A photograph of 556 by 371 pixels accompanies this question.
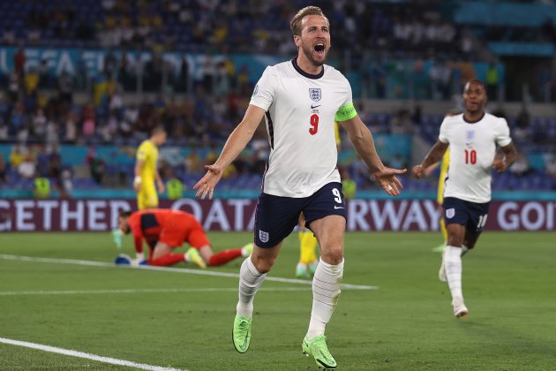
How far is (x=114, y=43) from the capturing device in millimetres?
37750

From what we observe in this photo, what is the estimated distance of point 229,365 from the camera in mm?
8281

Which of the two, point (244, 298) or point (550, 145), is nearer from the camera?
point (244, 298)

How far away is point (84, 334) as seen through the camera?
9938 mm

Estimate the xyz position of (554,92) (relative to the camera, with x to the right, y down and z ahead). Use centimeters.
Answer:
(1026, -345, 4291)

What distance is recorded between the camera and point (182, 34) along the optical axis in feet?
131

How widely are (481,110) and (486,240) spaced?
15.5 meters

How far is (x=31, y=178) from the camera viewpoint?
31.5 meters

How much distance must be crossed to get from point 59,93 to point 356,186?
30.9 feet

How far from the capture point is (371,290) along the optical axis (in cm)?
1456

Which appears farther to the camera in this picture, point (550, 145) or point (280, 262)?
point (550, 145)

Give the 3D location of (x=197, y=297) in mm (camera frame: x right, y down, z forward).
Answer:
(-940, 1300, 13477)

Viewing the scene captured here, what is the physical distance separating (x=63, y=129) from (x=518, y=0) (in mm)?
23597

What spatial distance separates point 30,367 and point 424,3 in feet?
133

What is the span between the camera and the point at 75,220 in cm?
3031

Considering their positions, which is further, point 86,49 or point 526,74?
point 526,74

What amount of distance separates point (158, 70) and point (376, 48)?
9.76 meters

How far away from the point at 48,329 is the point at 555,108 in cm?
3482

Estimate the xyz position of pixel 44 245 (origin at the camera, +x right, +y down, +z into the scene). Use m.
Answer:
(-4.98, 1.27, 24.70)

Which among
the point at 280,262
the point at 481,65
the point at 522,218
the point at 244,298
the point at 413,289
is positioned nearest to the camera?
the point at 244,298

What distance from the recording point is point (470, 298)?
538 inches

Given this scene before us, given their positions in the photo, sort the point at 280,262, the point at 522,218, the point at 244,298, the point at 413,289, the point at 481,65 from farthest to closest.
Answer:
the point at 481,65, the point at 522,218, the point at 280,262, the point at 413,289, the point at 244,298

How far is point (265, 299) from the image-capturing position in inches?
524
